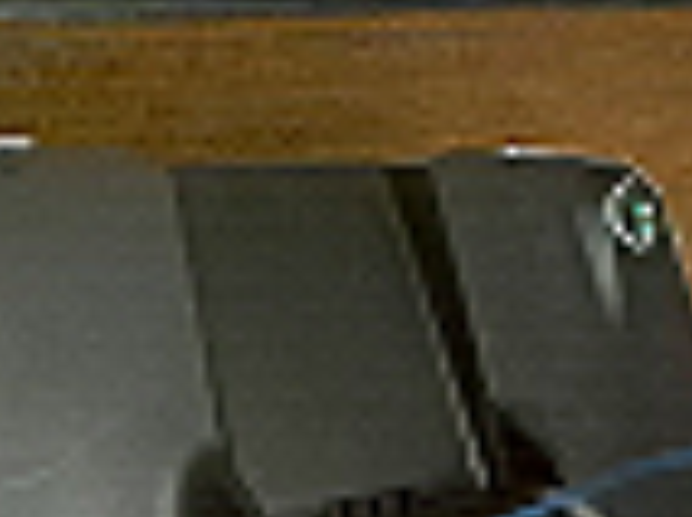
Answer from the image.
<question>Which of the spot at (492, 73) and the spot at (141, 473) is at the front, depth-wise? Reply in plain English.</question>
<answer>The spot at (141, 473) is nearer.</answer>
<question>In this picture, how far from the camera is the spot at (307, 502) (centimeters)? Reply in plain English.</question>
<answer>Close to 52.4 cm.</answer>
<question>The spot at (73, 121) is how far from the camera (centimeters)? Reply in plain English.</question>
<answer>Close to 73.4 cm.</answer>
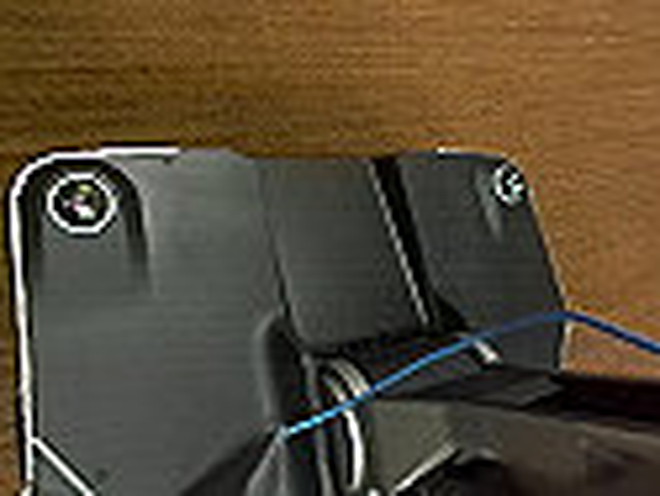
<question>Which of the spot at (171, 445) and the spot at (393, 255) is at the front, depth-wise? Reply in plain English.</question>
<answer>The spot at (171, 445) is nearer.</answer>
<question>In this picture, how far from the camera is the spot at (366, 303) (centimeters)? Reply in plain English.</question>
<answer>Close to 57.4 cm.</answer>
<question>The spot at (351, 166) is how far from the camera (centimeters)? Reply in plain English.</question>
<answer>Close to 65.1 cm.</answer>
